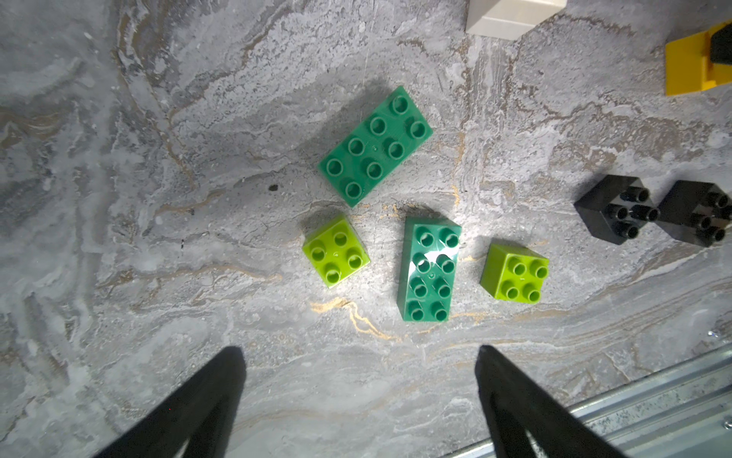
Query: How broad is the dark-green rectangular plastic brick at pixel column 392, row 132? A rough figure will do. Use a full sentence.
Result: The dark-green rectangular plastic brick at pixel column 392, row 132 is approximately 3 centimetres in width.
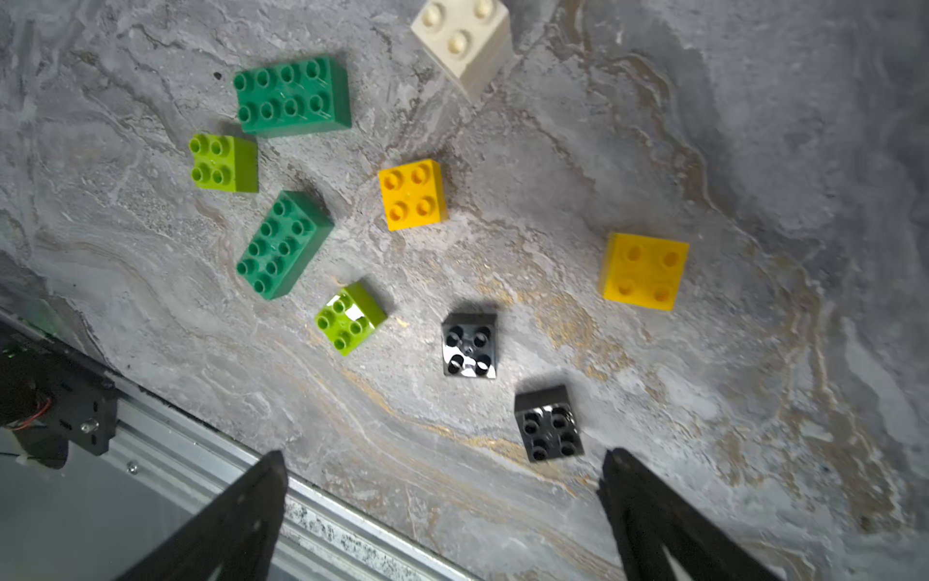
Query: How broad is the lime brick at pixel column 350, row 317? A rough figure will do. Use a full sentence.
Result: The lime brick at pixel column 350, row 317 is approximately 4 centimetres in width.
